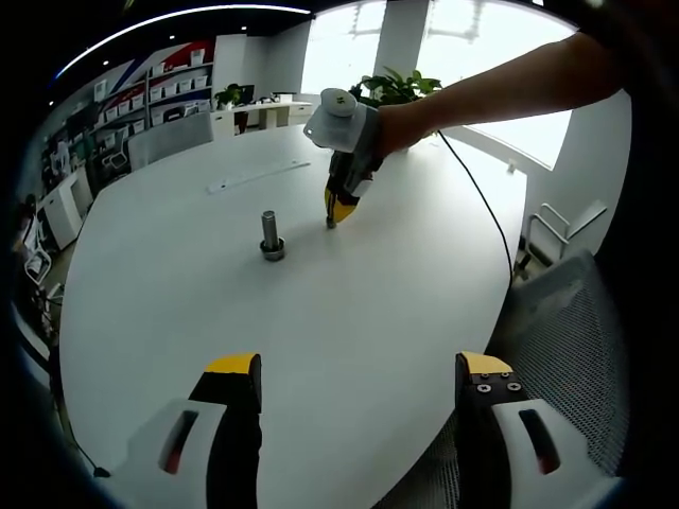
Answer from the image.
Input: Depth to the spot at (267,405), please.
Output: It's about 16.1 centimeters away.
Input: Depth to the spot at (171,216), please.
Output: It's about 34.5 centimeters away.
Input: Depth to the spot at (277,121), please.
Output: It's about 275.2 centimeters away.
Input: Depth to the spot at (523,267), please.
Output: It's about 135.1 centimeters away.
Input: Depth to the spot at (433,189), please.
Output: It's about 56.9 centimeters away.
